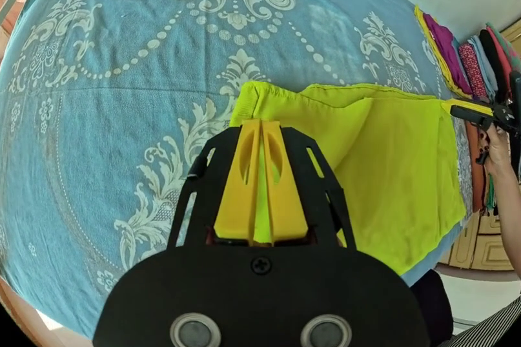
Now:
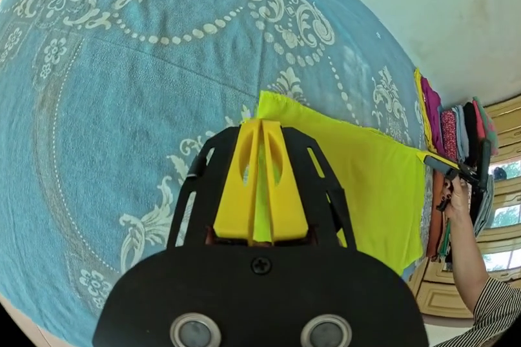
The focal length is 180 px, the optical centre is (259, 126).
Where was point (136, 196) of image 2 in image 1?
[121, 204]
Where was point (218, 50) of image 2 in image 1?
[162, 61]
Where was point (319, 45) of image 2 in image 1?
[275, 14]
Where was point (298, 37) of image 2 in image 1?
[247, 15]
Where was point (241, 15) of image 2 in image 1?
[181, 18]
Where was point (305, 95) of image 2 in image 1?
[263, 72]
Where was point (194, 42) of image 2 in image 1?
[140, 62]
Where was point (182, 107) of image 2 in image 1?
[140, 122]
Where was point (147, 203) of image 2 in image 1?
[130, 208]
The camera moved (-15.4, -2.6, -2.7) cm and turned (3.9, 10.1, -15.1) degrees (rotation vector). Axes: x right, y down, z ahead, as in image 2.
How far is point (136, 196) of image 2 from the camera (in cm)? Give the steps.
Same point in image 1: (121, 204)
Lens distortion: too large to triangulate
Estimated depth ≈ 24.4 cm
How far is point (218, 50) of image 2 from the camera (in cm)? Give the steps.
Same point in image 1: (162, 61)
Lens distortion: too large to triangulate
Estimated depth ≈ 36.9 cm
